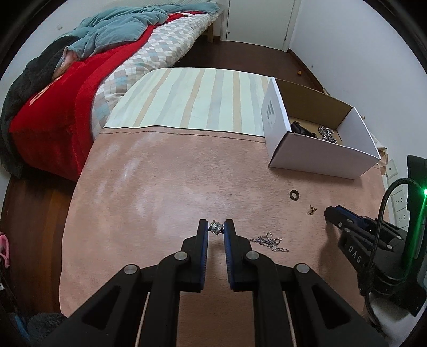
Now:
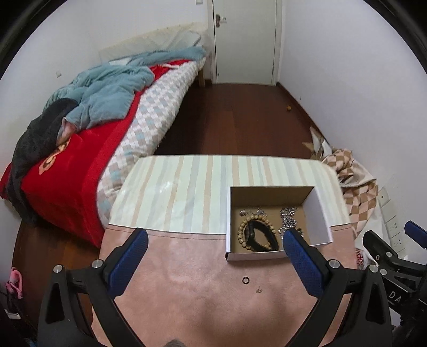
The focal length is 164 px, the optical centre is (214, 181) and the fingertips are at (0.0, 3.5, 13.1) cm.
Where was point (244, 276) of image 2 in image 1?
[292, 189]
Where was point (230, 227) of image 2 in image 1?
[284, 110]
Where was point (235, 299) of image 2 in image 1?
[283, 220]
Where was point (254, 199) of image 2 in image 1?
[294, 109]
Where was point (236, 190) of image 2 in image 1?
[280, 85]
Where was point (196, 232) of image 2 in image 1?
[226, 130]
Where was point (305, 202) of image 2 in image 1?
[341, 126]
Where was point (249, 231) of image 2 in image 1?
[297, 128]
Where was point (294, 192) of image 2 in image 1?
[333, 109]
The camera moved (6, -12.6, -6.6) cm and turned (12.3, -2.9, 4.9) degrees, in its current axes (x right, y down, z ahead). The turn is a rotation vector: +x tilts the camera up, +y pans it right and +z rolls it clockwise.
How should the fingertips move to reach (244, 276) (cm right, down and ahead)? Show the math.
In image 1: (292, 189)
Lens distortion: large, but it has little effect on this depth
With the camera's turn undone = (292, 189) rotated by (-12.3, 2.9, -4.9) degrees = (307, 218)
Disparity in x = 307 - 244 = 63 px
Pixels from centre = 307 - 214 = 93 px
Depth = (focal length * move right - pixels from centre * move ahead) / disparity = (164 * 6 - 93 * (-6.6)) / 63 = (984 - (-613.8)) / 63 = 1597.8 / 63 = 25.4 cm
Right of the camera ≈ 5.3 cm
Down from the camera ≈ 17.1 cm
Offset = (right, down, depth) - fingertips = (5.3, 17.1, 25.4) - (0.0, 3.5, 13.1) = (5.3, 13.6, 12.3) cm
Between the fingers? no
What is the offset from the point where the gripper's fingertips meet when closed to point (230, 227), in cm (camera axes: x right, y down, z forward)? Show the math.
In image 1: (284, 110)
Lens distortion: too large to triangulate
Depth ≈ 24.1 cm
Right of the camera ≈ 2.3 cm
Down from the camera ≈ 7.1 cm
Offset = (right, down, depth) - fingertips = (2.3, 7.1, 24.1) - (0.0, 3.5, 13.1) = (2.3, 3.6, 11.0) cm
Between the fingers? no
